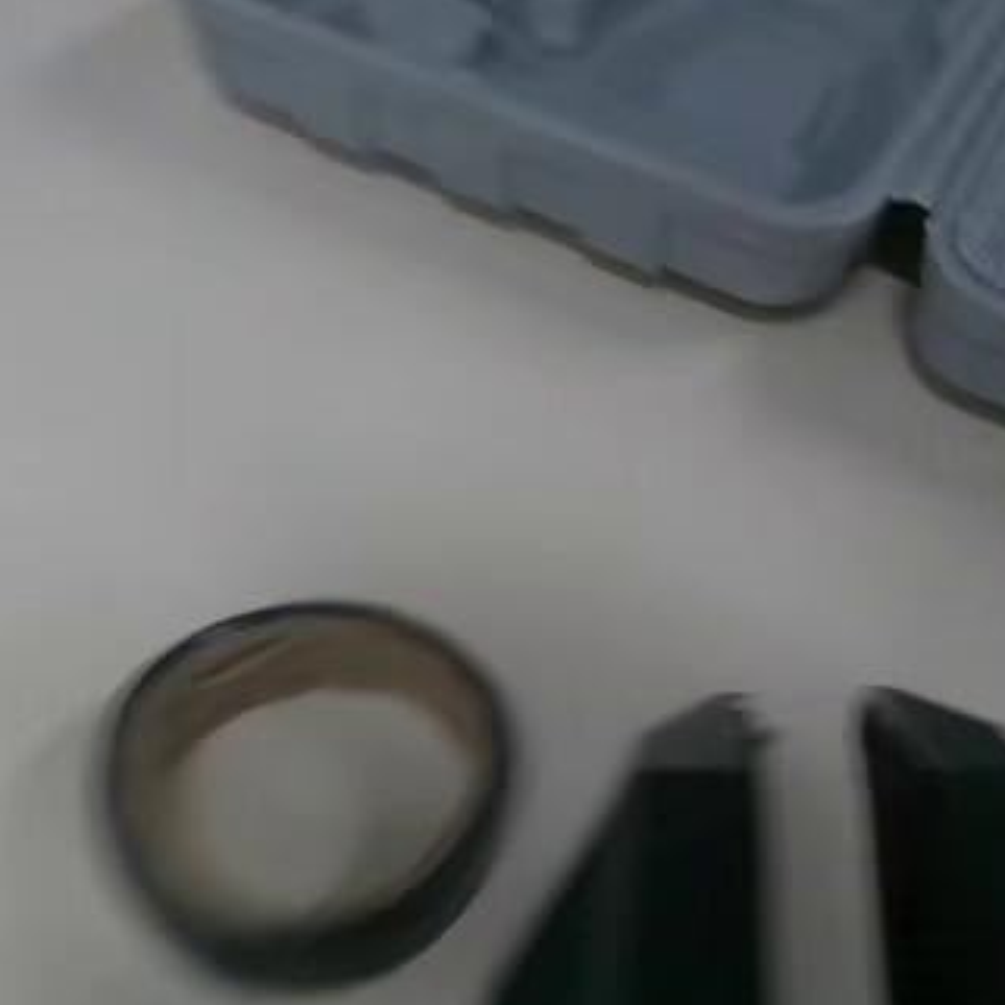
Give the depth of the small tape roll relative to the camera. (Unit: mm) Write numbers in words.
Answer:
One hundred forty-one millimetres
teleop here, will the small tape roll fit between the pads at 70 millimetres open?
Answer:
Yes
